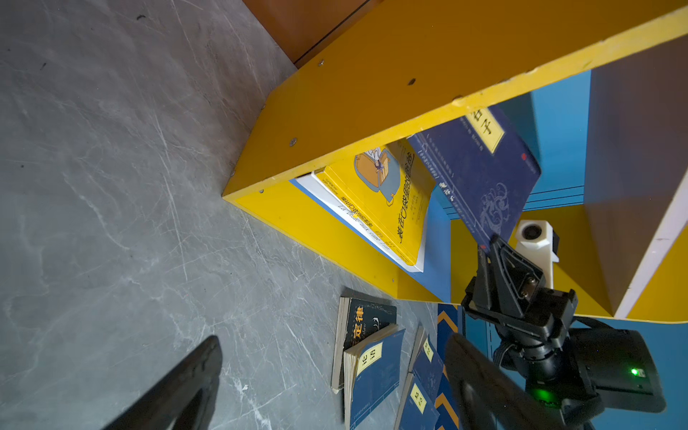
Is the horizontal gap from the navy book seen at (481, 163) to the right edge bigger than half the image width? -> no
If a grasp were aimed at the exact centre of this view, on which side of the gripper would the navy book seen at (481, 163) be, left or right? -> right
